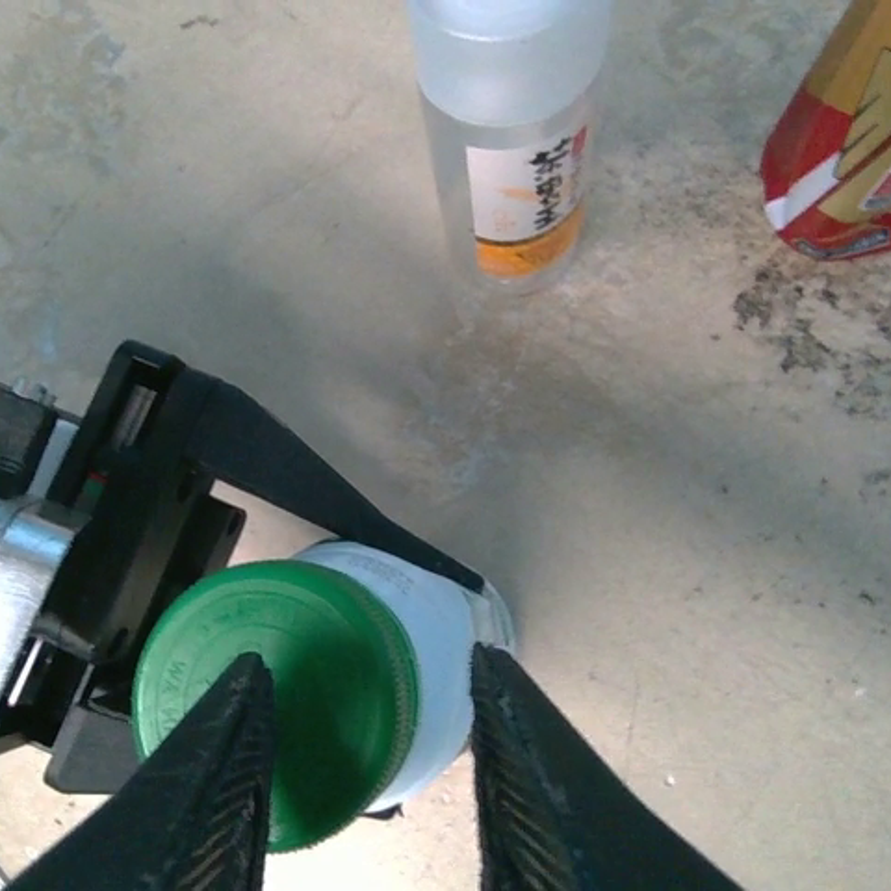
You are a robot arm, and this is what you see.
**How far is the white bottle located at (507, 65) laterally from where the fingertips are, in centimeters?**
right by 3.6

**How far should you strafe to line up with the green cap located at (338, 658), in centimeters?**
left by 0.5

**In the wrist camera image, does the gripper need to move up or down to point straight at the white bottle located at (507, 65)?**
up

